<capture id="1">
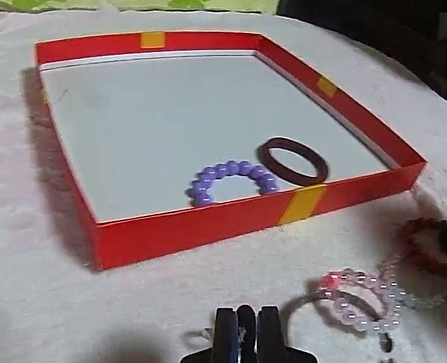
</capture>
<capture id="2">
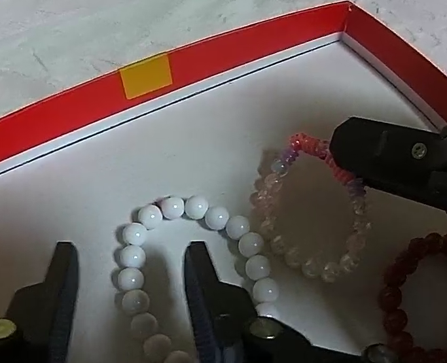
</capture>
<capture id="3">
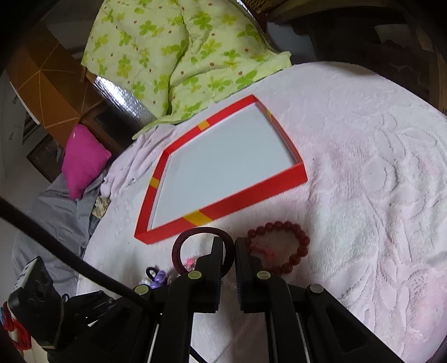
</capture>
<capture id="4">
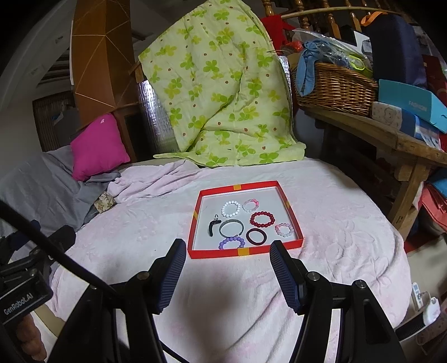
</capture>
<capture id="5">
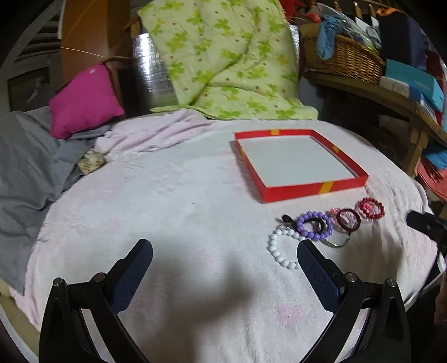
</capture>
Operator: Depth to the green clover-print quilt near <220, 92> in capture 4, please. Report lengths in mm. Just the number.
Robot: 851
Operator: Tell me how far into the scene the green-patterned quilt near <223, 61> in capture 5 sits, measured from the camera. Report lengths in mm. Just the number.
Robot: 724
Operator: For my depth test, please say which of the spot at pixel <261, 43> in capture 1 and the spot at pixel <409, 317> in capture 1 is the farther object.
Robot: spot at pixel <261, 43> in capture 1
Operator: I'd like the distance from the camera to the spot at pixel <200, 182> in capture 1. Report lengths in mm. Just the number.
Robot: 247
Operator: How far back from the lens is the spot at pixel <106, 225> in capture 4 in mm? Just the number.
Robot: 554
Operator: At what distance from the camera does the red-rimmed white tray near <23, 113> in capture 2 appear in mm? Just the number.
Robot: 162
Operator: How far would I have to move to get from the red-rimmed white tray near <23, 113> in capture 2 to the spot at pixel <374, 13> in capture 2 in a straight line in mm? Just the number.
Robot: 267
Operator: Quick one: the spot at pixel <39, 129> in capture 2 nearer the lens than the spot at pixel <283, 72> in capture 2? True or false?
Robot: true
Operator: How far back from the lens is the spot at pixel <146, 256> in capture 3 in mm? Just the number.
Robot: 258
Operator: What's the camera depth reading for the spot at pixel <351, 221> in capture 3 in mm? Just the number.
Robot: 124
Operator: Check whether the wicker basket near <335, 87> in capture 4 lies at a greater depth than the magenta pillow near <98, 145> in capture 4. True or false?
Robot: false
